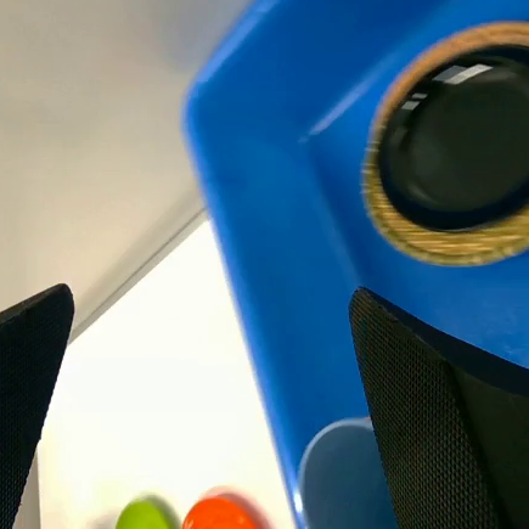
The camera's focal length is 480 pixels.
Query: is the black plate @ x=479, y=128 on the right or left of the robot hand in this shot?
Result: right
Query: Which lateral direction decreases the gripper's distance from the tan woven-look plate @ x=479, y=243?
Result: right
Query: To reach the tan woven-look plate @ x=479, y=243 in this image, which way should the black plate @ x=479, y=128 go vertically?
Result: down
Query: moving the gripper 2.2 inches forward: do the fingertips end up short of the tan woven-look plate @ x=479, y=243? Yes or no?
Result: yes
